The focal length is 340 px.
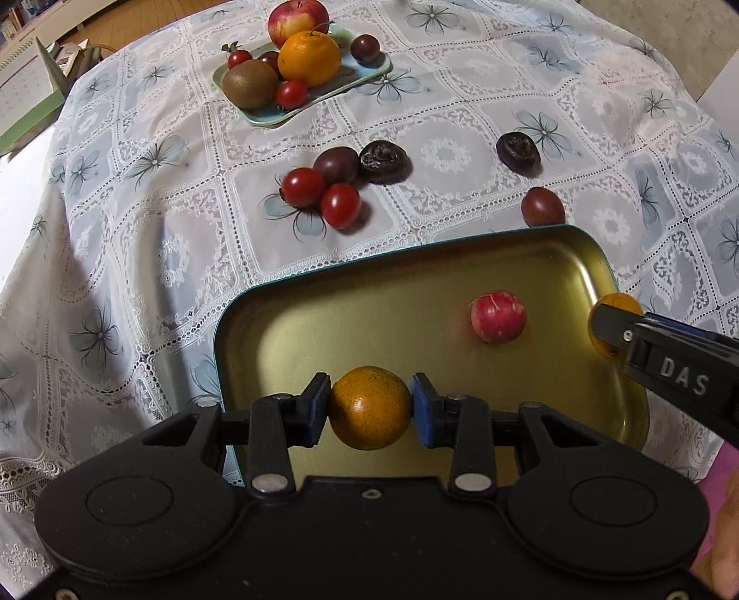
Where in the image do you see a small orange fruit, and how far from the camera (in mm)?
(369, 406), 125 mm

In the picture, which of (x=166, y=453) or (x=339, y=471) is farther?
(x=339, y=471)

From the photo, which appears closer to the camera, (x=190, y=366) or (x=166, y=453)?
(x=166, y=453)

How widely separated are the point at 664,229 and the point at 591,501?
16.42 inches

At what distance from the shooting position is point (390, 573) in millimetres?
40

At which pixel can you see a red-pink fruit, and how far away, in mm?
(498, 316), 214 mm

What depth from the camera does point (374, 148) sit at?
0.274 metres

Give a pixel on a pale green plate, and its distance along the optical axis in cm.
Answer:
(360,76), 33.8 cm

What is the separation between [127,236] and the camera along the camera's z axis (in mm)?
235

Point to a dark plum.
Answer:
(336, 164)

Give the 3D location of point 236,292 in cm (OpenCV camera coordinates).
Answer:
(-10.0, -0.8, 23.8)

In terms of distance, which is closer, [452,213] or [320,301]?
[320,301]

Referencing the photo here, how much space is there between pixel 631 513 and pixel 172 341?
29.0 cm

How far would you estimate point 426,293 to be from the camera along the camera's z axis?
0.250m

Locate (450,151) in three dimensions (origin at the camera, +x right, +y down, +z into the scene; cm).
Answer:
(7.1, -14.1, 29.5)

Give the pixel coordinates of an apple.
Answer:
(298, 20)

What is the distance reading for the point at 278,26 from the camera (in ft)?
0.937

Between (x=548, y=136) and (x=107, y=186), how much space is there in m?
0.506

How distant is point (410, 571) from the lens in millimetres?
40

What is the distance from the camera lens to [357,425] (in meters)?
0.125

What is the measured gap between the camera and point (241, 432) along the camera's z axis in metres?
0.092

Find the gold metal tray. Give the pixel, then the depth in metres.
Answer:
(323, 323), 0.237 metres

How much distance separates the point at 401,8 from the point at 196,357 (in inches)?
19.80
